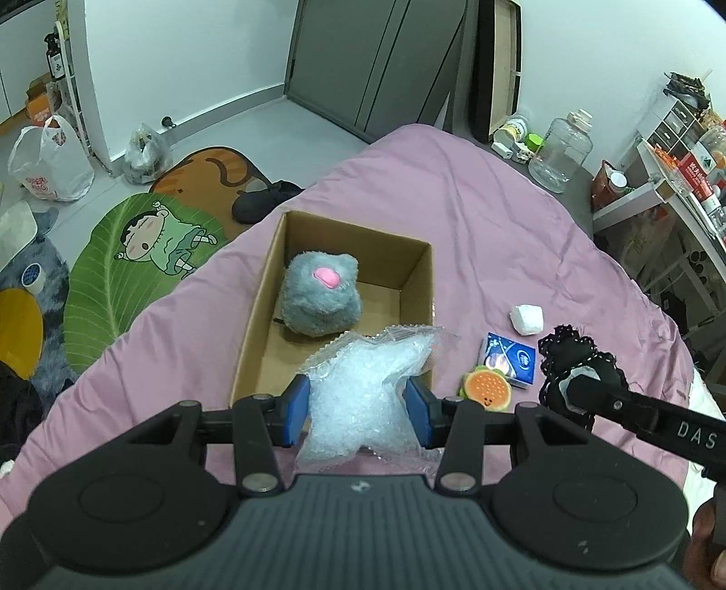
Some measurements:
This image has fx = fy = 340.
Relative to the camera, is the pink nose at pixel column 327, row 277 farther off than the burger plush at pixel column 488, row 390? Format: JSON
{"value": false}
Check which of the white wad at pixel column 527, row 318 and the dark shoe at pixel column 263, row 204 is farther from the camera. Format: JSON
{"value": "dark shoe"}
Estimate the distance that separates the pink nose at pixel column 327, row 277 and the pink bedcover at pixel column 454, row 204. In cm, please. Format: JSON
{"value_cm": 31.3}
Please give distance of the white wad at pixel column 527, row 318 from the blue tissue pack at pixel column 511, row 361. In cm, please. Format: JSON
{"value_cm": 7.7}
As seen in the photo, which lies farther from the camera: the pink bedcover at pixel column 454, row 204 or the blue tissue pack at pixel column 511, row 361? Format: JSON
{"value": "pink bedcover"}
Please verify whether the lens is less than 200 cm from the spot at pixel column 105, row 342. Format: JSON
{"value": true}
Need depth of the spot at pixel column 272, row 548 from the camera. In cm, please. Format: JSON
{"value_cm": 4.2}
